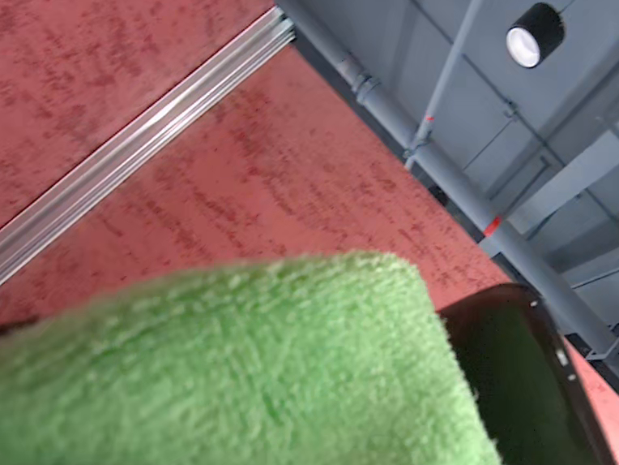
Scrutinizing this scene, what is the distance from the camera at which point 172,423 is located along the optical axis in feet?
0.193

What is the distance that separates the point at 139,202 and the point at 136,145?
0.222ft

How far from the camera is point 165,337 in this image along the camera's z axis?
0.062 meters

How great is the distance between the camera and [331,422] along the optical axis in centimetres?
6.0

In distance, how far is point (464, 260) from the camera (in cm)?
75.7

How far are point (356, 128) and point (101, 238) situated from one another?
0.363 metres

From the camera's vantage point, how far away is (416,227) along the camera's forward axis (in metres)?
0.770

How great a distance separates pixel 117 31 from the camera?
626 mm

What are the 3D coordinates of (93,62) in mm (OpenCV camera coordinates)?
(-211, -160, 635)

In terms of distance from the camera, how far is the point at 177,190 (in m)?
0.784

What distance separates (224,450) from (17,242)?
0.759 m

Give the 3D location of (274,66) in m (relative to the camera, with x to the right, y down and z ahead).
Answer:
(-0.040, -0.217, 0.827)

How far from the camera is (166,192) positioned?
78.3 cm

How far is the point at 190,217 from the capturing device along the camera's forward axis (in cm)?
77.6

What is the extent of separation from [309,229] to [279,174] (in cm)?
8.3

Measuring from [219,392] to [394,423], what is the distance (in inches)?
0.78

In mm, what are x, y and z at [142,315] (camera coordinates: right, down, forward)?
(-17, 9, 63)

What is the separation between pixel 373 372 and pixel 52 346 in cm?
3.4
